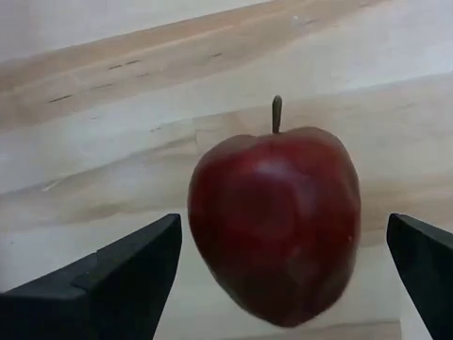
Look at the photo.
* **fingertip move to the apple at (275, 222):** 0.5 centimetres to the left; 1.0 centimetres up; 1.4 centimetres back
